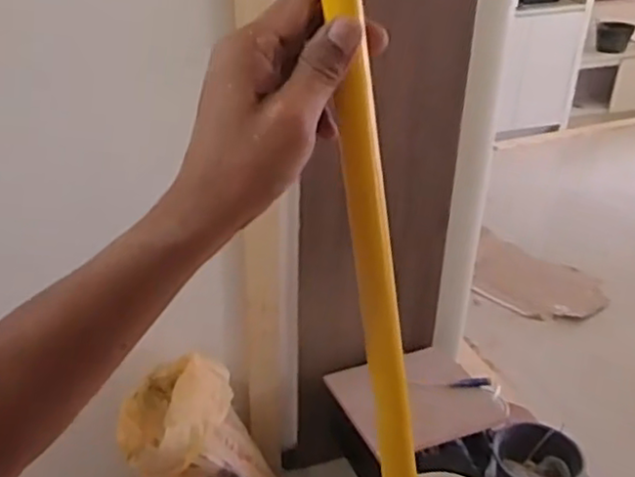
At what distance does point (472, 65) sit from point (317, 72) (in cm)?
145.4

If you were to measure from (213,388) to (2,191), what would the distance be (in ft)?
3.845

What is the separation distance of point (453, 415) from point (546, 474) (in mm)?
416

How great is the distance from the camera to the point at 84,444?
1986 mm

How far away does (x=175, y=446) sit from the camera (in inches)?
59.77

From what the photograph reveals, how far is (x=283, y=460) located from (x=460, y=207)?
1.003 metres

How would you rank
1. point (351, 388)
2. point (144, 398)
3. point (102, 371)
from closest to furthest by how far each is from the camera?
1. point (102, 371)
2. point (144, 398)
3. point (351, 388)

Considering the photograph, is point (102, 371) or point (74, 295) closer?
point (74, 295)

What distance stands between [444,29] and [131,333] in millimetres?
1400

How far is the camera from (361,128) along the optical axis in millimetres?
371

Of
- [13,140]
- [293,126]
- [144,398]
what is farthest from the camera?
[13,140]

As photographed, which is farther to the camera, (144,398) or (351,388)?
(351,388)

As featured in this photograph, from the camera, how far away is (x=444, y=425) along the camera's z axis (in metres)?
1.872

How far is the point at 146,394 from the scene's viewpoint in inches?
68.30

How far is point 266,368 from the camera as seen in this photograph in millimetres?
1955

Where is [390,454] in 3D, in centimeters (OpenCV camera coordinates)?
(4.4, 13.2, 41.4)

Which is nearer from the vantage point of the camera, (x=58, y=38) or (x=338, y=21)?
(x=338, y=21)

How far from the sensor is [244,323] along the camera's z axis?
70.95 inches

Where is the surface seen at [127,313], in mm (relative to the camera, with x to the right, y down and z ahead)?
(-107, 42, 366)

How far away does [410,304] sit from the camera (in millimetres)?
1936

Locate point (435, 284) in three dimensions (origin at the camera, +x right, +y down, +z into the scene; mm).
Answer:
(339, 136, 1990)

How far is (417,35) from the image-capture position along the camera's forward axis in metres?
1.560

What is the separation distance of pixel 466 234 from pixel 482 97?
414 mm
